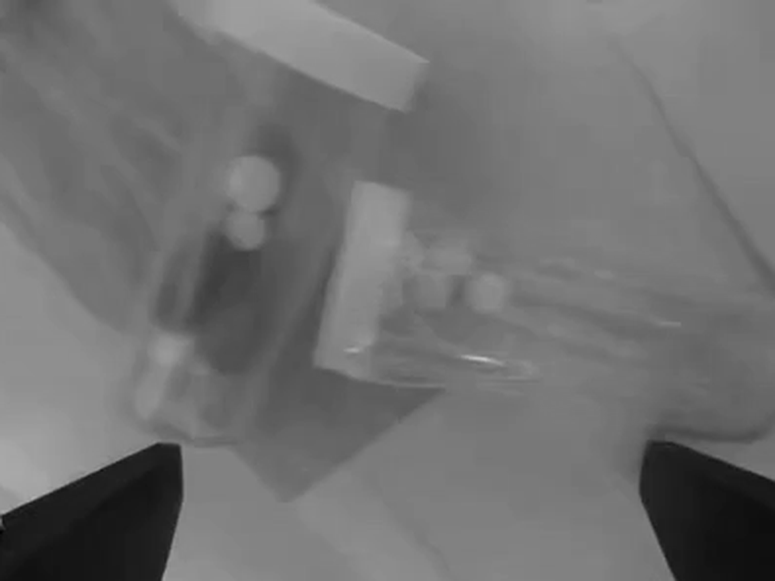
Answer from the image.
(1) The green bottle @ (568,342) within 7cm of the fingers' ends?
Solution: yes
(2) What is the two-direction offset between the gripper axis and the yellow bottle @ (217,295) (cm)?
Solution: 3.2cm left / 3.0cm up
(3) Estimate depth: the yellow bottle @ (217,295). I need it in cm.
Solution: around 10.0cm
